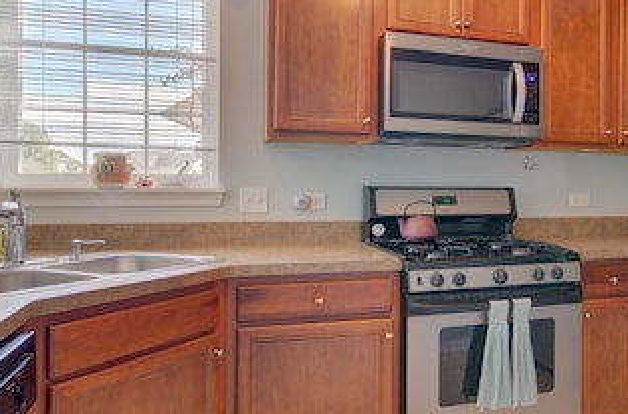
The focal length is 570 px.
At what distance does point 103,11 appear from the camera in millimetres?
2507

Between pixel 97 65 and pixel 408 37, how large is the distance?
1278 millimetres

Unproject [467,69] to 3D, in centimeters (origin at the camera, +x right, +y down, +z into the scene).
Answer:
(68, -60, 237)

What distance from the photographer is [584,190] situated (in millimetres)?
2898

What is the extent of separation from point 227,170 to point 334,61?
68 centimetres

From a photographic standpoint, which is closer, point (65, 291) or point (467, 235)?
point (65, 291)

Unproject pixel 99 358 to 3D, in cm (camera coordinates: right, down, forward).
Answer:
(-55, 41, 171)

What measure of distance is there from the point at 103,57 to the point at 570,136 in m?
2.10

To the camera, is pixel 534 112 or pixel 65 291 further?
pixel 534 112

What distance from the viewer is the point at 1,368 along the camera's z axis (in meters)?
1.31

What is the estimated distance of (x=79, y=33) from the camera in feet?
8.17

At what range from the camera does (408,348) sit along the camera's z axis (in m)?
2.12

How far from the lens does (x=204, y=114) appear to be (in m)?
2.59

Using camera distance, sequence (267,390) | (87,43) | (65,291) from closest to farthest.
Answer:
(65,291) → (267,390) → (87,43)

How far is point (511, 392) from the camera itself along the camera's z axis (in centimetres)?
212

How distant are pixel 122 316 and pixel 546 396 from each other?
5.30ft

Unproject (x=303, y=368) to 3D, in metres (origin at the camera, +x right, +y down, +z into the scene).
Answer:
(-0.02, 0.58, 2.13)

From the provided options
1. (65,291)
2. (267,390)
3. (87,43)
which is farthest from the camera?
(87,43)

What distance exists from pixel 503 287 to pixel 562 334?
0.34 m

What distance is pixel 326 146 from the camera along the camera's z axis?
105 inches

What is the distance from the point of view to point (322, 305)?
2.12 metres

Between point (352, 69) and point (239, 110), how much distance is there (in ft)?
1.79

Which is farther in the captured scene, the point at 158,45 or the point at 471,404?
the point at 158,45
